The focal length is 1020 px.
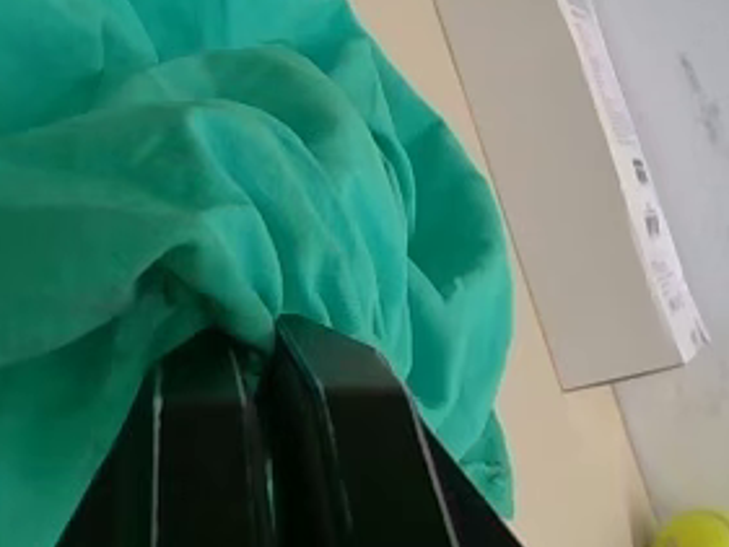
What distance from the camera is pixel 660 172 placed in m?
0.625

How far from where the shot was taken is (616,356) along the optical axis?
1.821ft

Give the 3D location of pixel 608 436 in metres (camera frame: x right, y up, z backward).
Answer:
(0.135, -0.092, -0.608)

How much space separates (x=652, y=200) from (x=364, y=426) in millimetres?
554

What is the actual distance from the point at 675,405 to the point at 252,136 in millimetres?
569

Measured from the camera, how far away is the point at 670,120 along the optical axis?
0.625 metres

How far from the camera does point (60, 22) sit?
0.192m

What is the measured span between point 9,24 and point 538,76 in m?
0.415

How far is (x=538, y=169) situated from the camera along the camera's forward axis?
56.3 centimetres

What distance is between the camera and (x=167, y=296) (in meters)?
0.092

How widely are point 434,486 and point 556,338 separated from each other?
50.0 cm

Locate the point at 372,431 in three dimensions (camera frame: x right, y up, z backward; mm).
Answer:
(0, -11, -75)

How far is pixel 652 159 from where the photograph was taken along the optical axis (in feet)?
2.055

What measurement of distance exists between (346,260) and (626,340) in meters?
0.459

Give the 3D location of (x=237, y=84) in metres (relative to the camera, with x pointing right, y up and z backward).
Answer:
(-0.021, 0.031, -0.163)

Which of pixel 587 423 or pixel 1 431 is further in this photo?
pixel 587 423

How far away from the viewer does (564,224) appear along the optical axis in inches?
22.03

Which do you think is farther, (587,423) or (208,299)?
(587,423)

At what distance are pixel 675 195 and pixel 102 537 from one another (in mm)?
597

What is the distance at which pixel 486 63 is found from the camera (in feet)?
1.865
